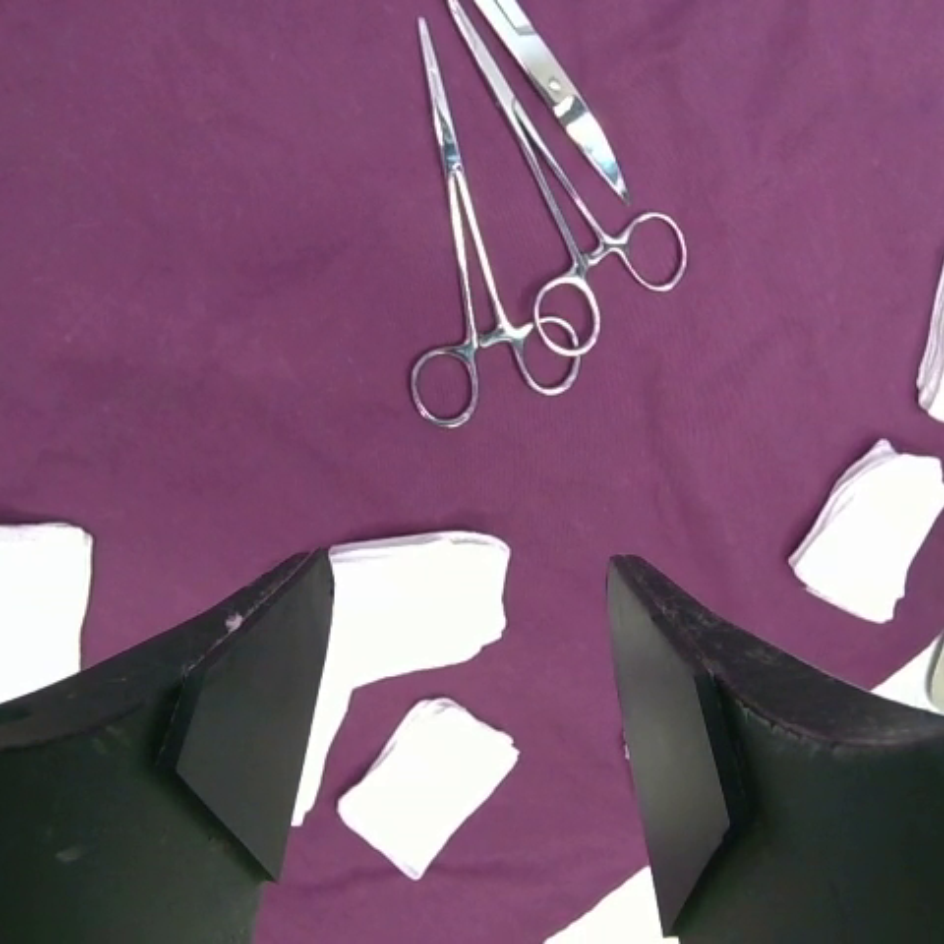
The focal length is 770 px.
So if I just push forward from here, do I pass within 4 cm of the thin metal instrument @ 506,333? no
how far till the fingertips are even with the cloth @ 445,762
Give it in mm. The cloth @ 445,762: 28 mm.
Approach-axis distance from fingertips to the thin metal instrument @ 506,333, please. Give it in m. Approximately 0.129 m.
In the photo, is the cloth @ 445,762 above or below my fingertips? The cloth @ 445,762 appears below the fingertips in the photo.
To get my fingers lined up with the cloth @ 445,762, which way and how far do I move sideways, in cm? Should be 1.5 cm to the left.
